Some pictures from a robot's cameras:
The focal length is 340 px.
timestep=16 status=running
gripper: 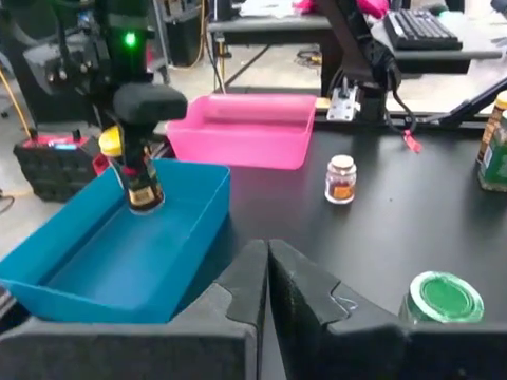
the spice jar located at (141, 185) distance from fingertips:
34 cm
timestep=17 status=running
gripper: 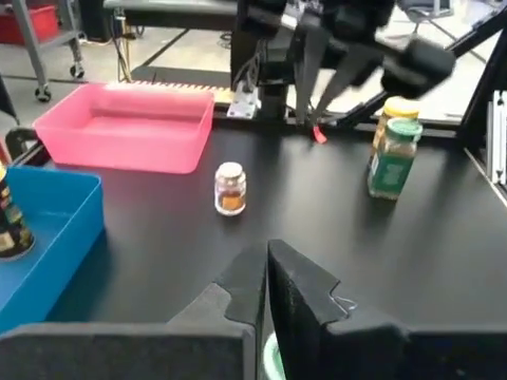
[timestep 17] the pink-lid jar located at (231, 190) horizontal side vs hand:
left
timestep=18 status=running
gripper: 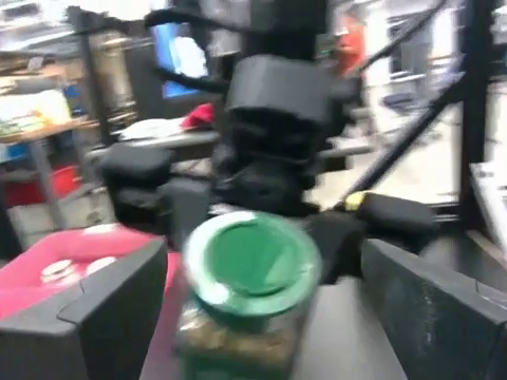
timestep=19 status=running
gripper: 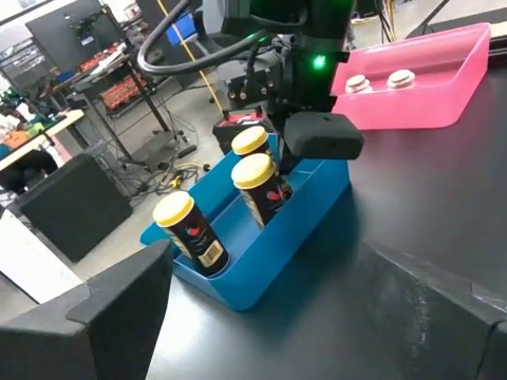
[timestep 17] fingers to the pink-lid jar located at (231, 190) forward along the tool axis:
32 cm
